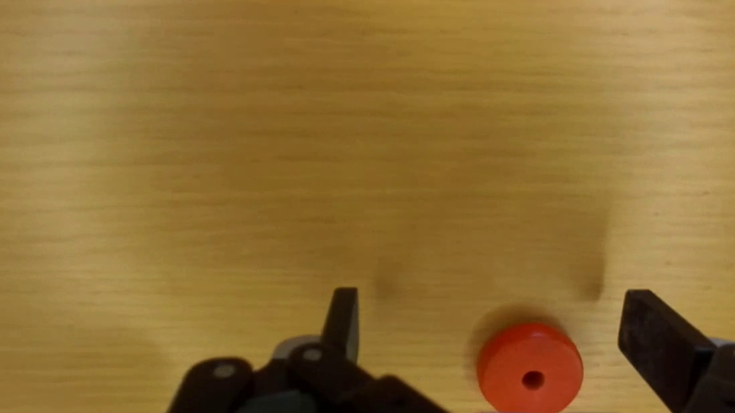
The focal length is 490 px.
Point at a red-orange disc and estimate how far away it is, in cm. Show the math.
Location: (529, 361)
Edges: (477, 366), (582, 370)
Size in the image = √((582 − 477)² + (370 − 366)²) = 105 px
Real size ≈ 3.6 cm
Distance = focal length × real size / size in the image = 490 × 3.6 / 105 = 16.8 cm
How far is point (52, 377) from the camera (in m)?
0.186
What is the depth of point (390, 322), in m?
0.177
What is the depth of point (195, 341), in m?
0.180
